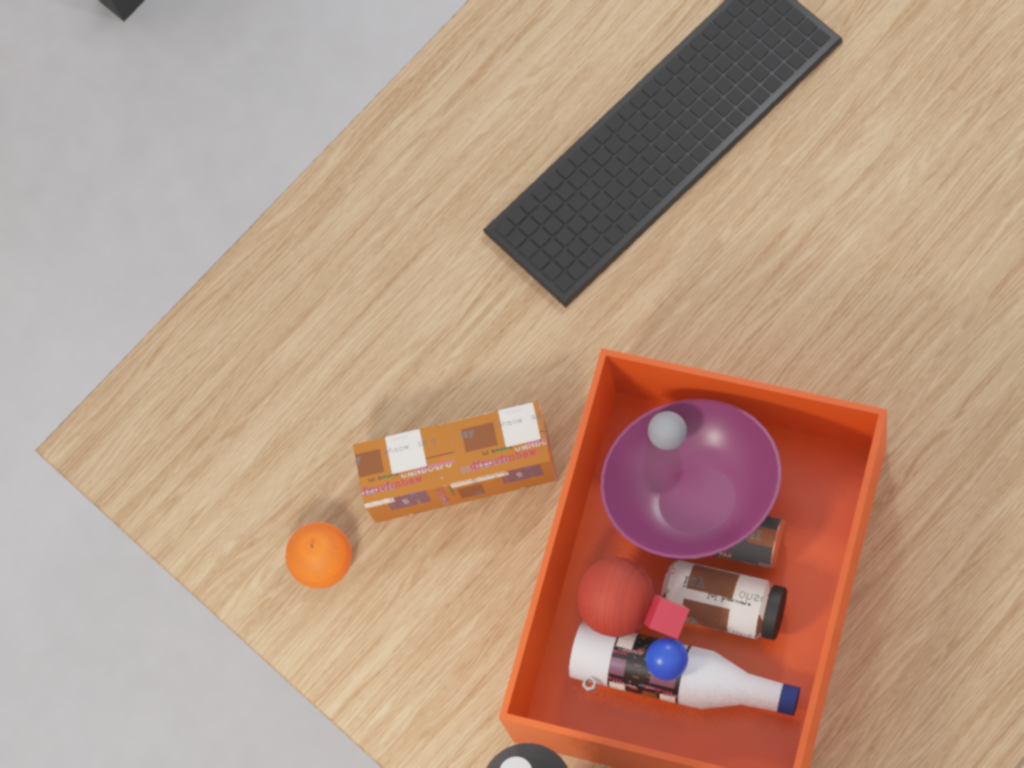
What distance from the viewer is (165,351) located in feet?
9.540

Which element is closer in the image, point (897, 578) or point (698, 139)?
point (897, 578)

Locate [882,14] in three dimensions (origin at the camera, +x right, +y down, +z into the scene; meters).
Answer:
(0.413, -0.412, 2.929)

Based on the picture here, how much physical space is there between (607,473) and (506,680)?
244 mm

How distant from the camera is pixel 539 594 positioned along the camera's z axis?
2.636 m

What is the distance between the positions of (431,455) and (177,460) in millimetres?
301

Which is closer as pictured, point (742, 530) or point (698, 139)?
point (742, 530)

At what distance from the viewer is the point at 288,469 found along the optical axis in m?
2.843

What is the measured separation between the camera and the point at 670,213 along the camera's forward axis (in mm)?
2883

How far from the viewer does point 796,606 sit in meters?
2.717

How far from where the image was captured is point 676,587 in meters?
2.678

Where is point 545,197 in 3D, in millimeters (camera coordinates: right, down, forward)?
(37, -205, 2891)

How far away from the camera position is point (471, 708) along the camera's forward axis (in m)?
2.729

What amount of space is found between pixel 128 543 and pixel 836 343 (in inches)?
54.29

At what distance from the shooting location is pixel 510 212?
9.482ft

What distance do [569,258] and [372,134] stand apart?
0.282m
